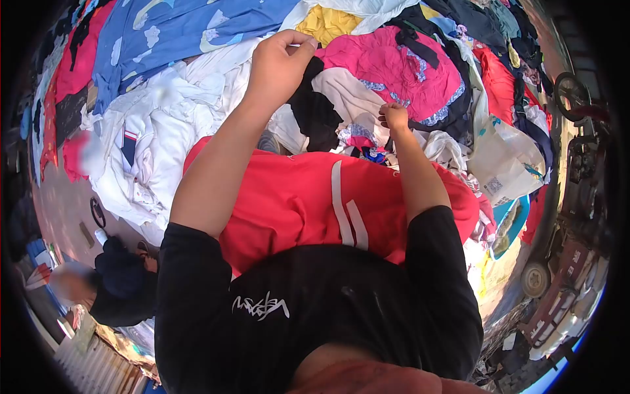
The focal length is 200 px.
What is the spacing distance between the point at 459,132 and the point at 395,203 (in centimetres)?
54.0

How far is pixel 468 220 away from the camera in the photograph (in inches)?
14.11

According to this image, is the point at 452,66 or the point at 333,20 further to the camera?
the point at 333,20

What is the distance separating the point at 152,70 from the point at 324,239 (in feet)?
3.730

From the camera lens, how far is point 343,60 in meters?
0.645

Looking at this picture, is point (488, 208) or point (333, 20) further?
point (333, 20)

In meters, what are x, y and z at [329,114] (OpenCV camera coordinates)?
(0.069, -0.268, 0.707)

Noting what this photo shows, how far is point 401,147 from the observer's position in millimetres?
447

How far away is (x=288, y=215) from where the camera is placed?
431 mm

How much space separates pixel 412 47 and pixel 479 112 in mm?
465

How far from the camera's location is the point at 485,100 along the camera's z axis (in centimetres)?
63.5

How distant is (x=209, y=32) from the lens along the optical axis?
1.940 ft

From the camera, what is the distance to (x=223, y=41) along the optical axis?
2.074 feet

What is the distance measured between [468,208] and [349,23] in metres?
0.775

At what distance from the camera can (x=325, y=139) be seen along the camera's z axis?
2.508 feet

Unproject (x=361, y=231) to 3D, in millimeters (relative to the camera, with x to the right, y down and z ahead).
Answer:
(121, 107, 465)

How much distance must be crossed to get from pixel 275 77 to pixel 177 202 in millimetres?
233

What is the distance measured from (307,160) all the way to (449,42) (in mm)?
879

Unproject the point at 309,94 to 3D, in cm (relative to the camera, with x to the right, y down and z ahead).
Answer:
(-0.5, -33.5, 68.0)

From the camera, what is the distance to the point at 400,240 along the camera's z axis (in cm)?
42.1
